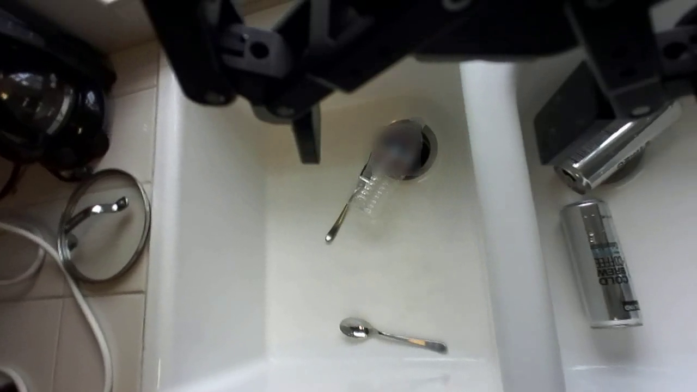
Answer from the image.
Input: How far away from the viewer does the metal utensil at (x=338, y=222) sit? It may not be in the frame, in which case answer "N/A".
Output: around 35.7 centimetres
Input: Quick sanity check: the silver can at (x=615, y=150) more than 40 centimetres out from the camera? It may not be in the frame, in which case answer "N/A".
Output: no
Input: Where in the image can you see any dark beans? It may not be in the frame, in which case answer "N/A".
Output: N/A
